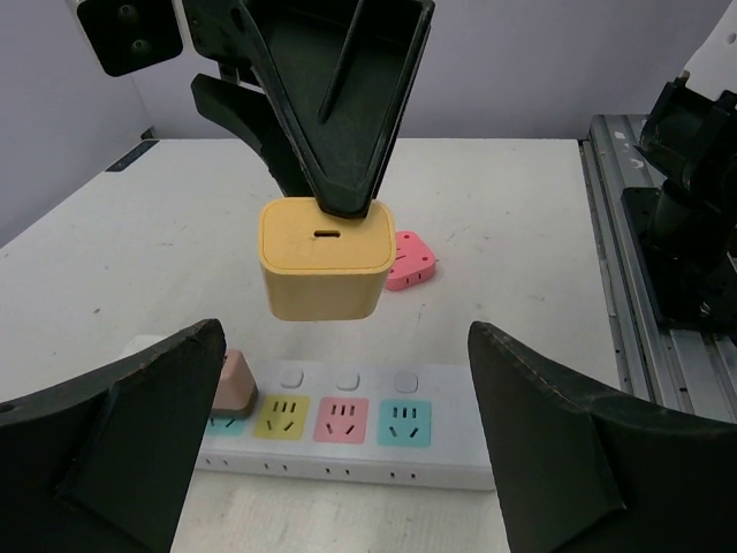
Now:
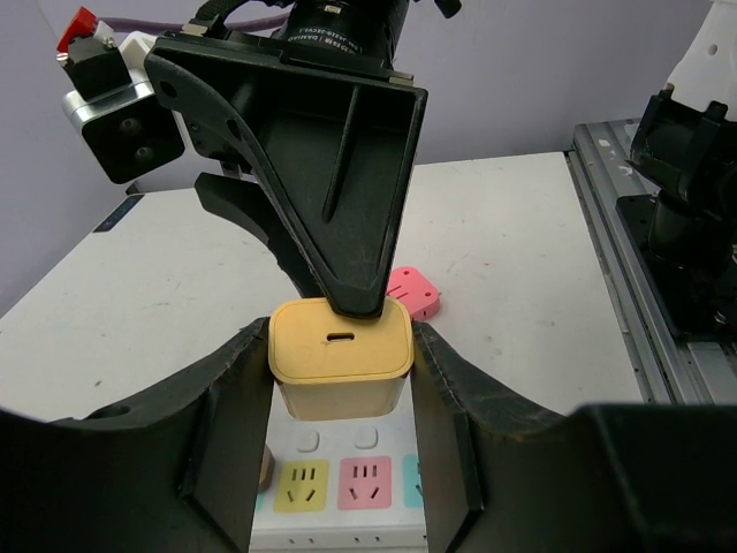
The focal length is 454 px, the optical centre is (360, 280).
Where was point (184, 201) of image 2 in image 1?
[197, 151]
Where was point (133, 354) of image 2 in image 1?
[132, 287]
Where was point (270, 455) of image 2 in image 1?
[253, 385]
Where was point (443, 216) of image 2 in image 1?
[451, 189]
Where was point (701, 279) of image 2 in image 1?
[693, 272]
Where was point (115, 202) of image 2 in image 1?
[129, 145]
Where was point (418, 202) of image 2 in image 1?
[427, 173]
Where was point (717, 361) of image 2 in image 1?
[696, 348]
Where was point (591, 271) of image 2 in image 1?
[587, 254]
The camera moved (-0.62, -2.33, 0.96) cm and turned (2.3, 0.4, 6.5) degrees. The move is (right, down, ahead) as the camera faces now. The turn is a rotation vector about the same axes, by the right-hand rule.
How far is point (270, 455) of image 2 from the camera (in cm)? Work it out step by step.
Match in image 1: (253, 385)
Lens distortion: small
With the camera's turn undone = (253, 385) rotated by (-2.3, -0.4, -6.5) degrees = (262, 416)
Parallax in y = 416 - 455 = -39 px
Pixels from centre = 416 - 280 = 136 px
Depth = (focal length * move down - pixels from centre * move ahead) / parallax = (454 * (-2.33) - 136 * 0.96) / (-39) = (-1057.82 - 130.56) / (-39) = -1188.38 / (-39) = 30.5 cm
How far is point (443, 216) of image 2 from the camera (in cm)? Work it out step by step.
Match in image 1: (451, 189)
Lens distortion: small
With the camera's turn undone = (451, 189) rotated by (-2.3, -0.4, -6.5) degrees = (437, 198)
Parallax in y = 198 - 216 = -18 px
Pixels from centre = 198 - 280 = -82 px
Depth = (focal length * move down - pixels from centre * move ahead) / parallax = (454 * (-2.33) - (-82) * 0.96) / (-18) = (-1057.82 - (-78.72)) / (-18) = -979.1 / (-18) = 54.4 cm
